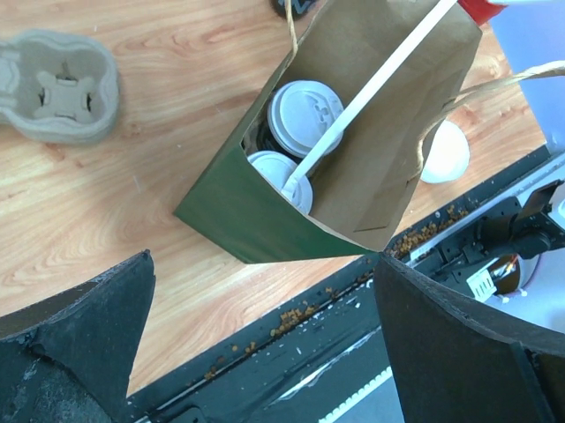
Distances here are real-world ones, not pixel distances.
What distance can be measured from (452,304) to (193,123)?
0.439 meters

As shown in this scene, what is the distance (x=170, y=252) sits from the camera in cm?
44.6

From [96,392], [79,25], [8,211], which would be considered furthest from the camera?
[79,25]

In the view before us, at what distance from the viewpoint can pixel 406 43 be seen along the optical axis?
1.020 ft

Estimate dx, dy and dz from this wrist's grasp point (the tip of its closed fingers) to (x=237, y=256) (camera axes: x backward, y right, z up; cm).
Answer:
(-30.3, -4.6, -3.4)

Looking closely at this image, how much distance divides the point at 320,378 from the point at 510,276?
38.3cm

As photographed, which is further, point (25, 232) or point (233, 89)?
point (233, 89)

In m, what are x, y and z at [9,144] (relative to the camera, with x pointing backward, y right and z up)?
(-0.400, -0.297, 0.073)

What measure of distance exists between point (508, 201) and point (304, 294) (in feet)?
1.368

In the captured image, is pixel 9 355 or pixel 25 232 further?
pixel 25 232

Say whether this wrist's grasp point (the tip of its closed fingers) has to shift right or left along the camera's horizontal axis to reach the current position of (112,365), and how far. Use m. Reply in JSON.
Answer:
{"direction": "left", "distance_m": 0.041}

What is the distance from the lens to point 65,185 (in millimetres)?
415

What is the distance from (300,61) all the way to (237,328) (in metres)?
0.320

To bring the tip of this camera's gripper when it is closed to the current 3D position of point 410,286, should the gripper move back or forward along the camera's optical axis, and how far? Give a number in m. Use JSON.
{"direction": "back", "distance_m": 0.034}

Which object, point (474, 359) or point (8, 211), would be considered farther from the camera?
point (8, 211)

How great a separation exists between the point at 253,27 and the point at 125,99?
21.3 centimetres

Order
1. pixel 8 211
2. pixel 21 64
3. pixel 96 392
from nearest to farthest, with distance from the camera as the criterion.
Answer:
1. pixel 96 392
2. pixel 21 64
3. pixel 8 211

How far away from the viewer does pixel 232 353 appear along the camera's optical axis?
464 mm

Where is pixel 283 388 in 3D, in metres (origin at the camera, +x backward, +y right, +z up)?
(-0.468, 0.001, -0.219)

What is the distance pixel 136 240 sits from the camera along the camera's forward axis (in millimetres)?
434

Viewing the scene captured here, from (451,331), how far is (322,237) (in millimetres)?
159

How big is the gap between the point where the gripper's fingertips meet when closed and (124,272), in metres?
0.053

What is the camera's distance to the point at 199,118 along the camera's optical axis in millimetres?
487

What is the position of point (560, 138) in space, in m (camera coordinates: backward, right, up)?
(-0.779, 0.554, 0.146)

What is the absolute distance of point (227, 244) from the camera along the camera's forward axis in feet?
1.425

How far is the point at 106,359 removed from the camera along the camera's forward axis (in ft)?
0.332

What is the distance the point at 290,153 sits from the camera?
43.0 centimetres
